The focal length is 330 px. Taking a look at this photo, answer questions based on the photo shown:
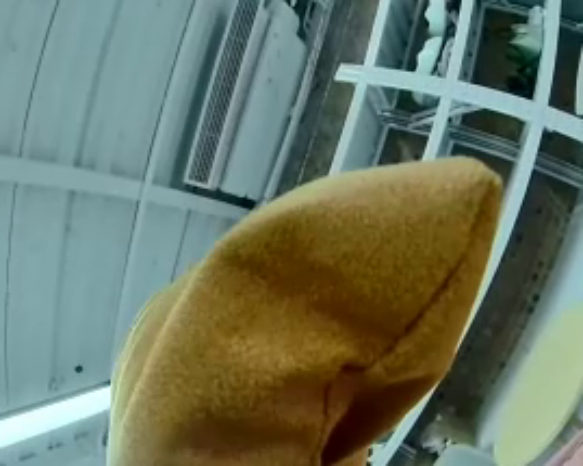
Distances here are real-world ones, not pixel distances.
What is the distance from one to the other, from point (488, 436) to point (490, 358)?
0.55 metres

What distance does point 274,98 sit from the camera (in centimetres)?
245.7

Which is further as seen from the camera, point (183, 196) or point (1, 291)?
point (183, 196)

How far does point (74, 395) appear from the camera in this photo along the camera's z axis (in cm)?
145.9

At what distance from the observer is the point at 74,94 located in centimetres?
149.5

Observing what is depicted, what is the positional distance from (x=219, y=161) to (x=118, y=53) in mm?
901

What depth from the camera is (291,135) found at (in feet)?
8.66

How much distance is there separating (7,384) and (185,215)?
5.712 ft

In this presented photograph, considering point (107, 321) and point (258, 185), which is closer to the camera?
point (107, 321)

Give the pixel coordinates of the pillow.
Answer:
(278, 382)

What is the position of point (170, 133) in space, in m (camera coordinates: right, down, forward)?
(-0.772, -0.690, 2.121)

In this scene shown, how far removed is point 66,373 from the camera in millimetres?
1751

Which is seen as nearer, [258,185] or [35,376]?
[35,376]

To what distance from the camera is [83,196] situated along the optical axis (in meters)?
1.67

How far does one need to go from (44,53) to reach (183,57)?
0.81 m

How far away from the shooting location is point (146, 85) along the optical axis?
186.8cm

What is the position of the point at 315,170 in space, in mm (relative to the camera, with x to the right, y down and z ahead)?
(188, -487, 2655)

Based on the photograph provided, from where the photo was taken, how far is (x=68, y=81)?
1.45m
